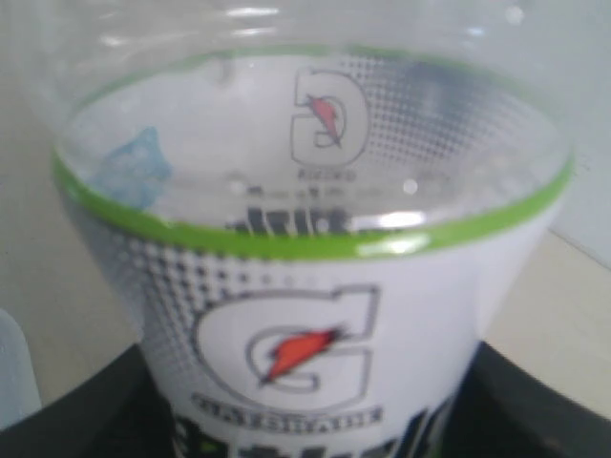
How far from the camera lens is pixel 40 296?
0.214 meters

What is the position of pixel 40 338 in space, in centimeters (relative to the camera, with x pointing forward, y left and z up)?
(20.0, 11.1, -5.4)

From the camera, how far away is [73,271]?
0.226m

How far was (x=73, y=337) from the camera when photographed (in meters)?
0.203

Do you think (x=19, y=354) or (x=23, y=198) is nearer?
(x=19, y=354)

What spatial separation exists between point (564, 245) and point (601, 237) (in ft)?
0.075

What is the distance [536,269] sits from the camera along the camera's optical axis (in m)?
0.263

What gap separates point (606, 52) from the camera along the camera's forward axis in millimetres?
212

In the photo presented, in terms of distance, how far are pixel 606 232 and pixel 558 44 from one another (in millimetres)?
103

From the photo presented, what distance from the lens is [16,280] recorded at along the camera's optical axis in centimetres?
21.9

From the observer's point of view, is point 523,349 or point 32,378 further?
point 523,349

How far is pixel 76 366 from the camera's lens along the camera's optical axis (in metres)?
0.194

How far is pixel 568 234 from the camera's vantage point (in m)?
0.272

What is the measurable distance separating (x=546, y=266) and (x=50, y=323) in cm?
25.3

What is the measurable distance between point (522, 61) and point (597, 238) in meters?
0.104

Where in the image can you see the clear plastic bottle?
(306, 286)

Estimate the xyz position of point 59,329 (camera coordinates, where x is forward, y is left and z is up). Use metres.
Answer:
(0.204, 0.105, -0.051)

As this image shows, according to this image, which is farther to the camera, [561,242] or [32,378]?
[561,242]
